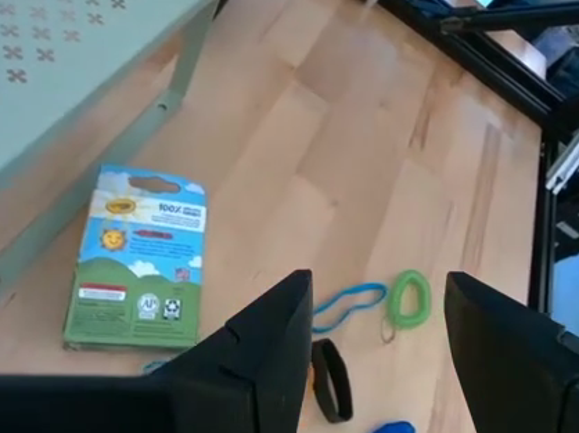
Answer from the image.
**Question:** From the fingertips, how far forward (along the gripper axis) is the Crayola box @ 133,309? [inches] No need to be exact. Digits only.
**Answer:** 5

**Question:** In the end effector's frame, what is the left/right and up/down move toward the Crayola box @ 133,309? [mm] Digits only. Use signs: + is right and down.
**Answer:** -129, 89

